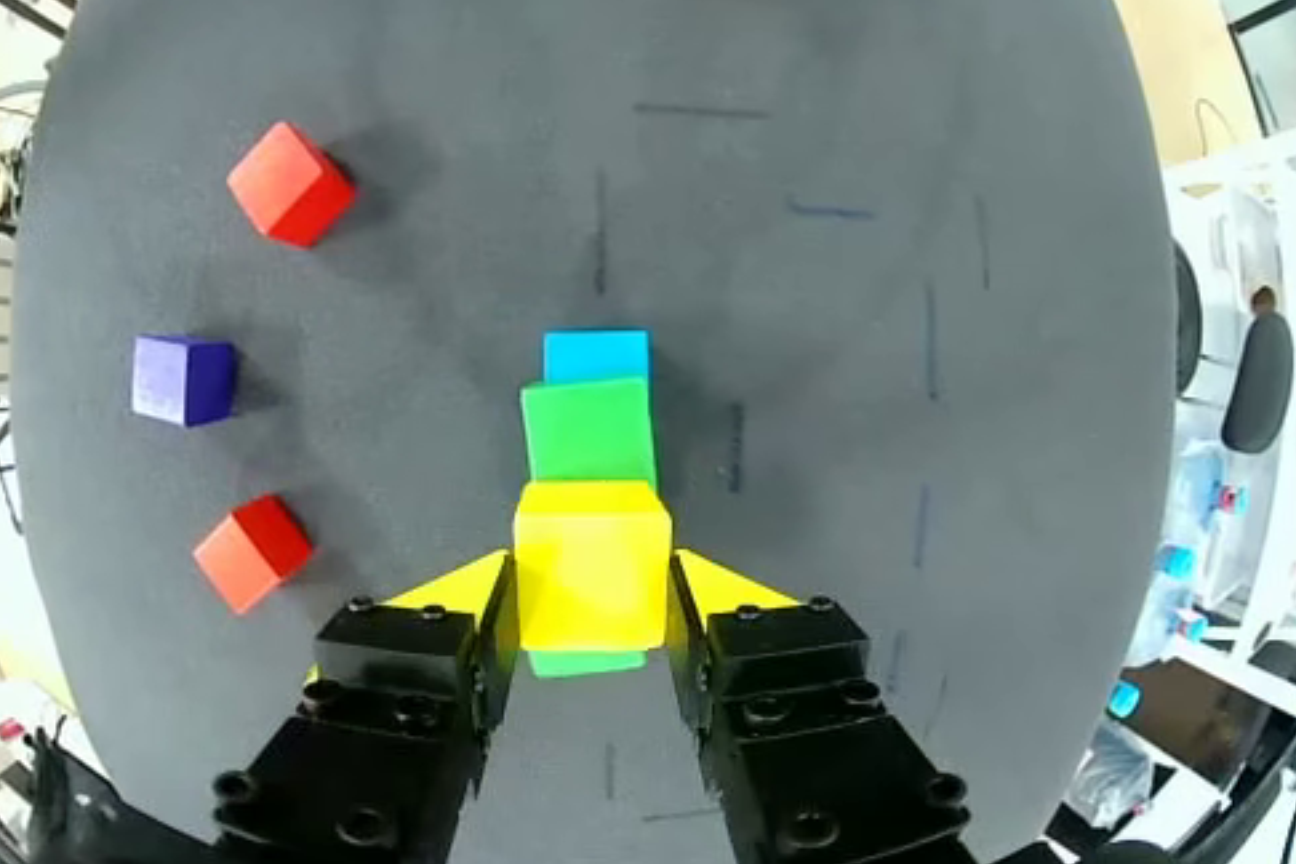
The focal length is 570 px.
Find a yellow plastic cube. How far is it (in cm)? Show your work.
Pixel: (590, 540)
Edge pixels: (518, 566), (668, 566)
Apparent size = 668 - 518 = 150 px
Actual size ~ 2.8 cm
Distance = focal length * actual size / apparent size = 570 * 2.8 / 150 = 10.6 cm
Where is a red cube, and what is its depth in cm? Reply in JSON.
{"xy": [289, 188], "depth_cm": 15.6}
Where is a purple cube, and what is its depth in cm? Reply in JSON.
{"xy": [182, 374], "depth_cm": 15.4}
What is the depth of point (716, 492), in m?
0.194
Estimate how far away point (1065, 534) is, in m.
0.204
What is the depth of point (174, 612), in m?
0.184
